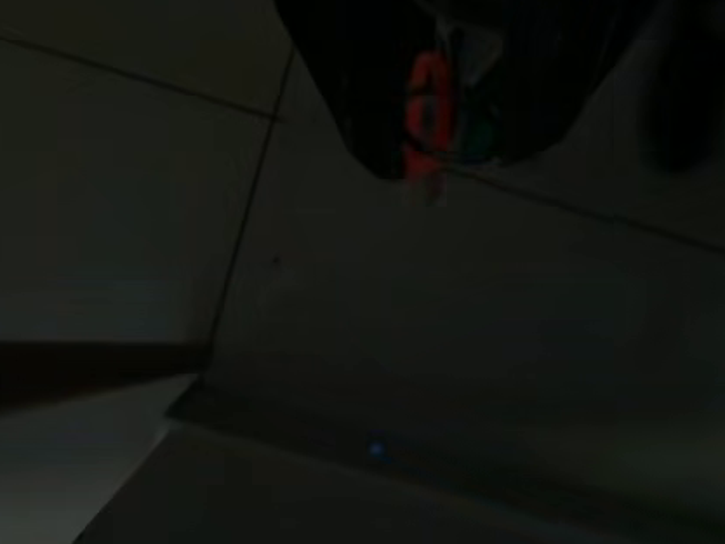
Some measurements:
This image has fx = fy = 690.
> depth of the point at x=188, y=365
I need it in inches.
roughly 23.9 in
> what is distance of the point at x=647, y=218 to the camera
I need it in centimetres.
roughly 63.0 cm
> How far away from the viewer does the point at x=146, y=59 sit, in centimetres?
roughly 61.3 cm
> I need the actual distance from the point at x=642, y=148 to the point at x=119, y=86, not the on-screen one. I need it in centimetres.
roughly 47.6 cm
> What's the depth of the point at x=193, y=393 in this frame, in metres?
roughly 0.652 m
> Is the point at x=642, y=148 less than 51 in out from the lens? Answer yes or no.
yes
